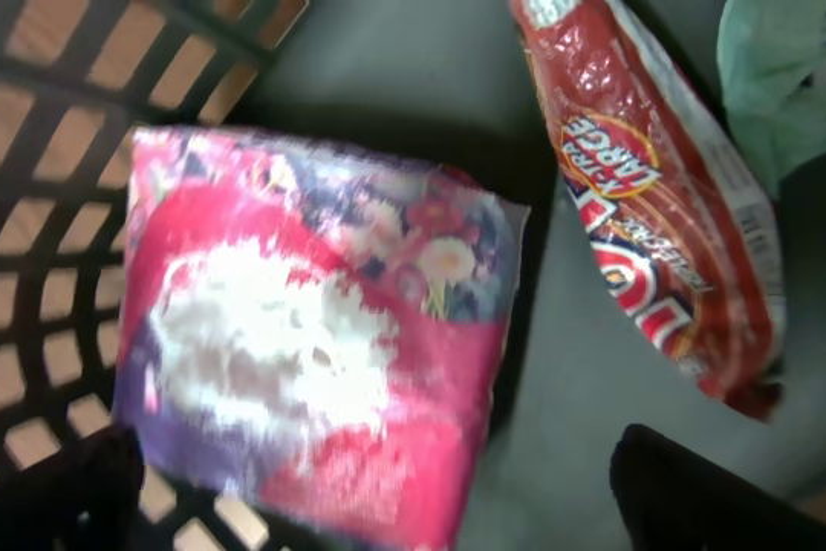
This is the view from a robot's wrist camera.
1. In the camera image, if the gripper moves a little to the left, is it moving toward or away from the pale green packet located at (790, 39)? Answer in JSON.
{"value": "away from"}
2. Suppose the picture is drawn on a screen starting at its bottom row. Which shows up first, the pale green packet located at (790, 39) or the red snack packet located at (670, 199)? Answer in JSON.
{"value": "the red snack packet"}
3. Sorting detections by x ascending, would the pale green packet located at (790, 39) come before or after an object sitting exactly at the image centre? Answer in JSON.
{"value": "after"}
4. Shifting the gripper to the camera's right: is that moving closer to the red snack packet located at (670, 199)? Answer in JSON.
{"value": "yes"}
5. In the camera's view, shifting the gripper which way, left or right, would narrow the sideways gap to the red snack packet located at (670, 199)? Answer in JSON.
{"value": "right"}
